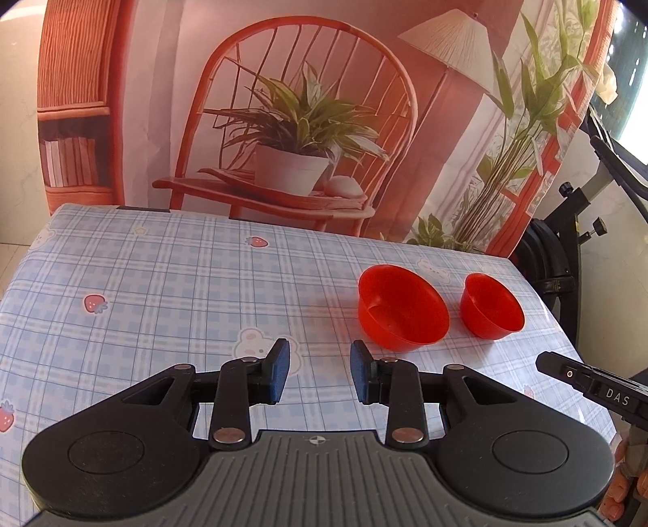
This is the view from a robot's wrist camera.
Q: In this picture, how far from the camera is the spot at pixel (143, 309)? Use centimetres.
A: ~25.9 centimetres
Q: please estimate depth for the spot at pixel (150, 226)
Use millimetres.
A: ~347 millimetres
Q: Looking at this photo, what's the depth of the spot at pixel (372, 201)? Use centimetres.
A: ~61.5 centimetres
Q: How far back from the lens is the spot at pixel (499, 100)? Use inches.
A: ~18.2 inches
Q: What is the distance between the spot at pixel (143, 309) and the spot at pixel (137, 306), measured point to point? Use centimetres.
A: ~0.8 centimetres
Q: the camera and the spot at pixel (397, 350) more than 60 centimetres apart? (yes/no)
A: no
